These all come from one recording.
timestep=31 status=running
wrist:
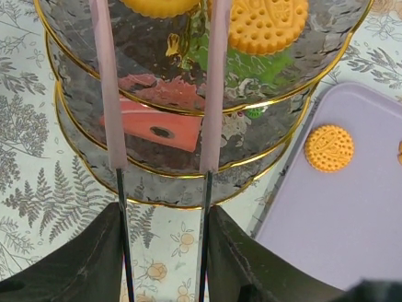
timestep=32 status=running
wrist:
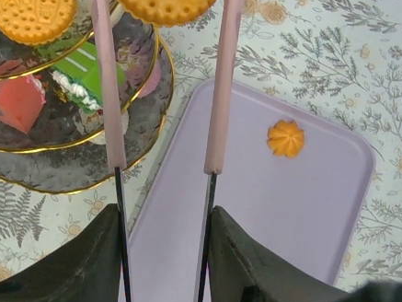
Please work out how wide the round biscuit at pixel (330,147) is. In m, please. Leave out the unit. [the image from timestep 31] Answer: 0.051
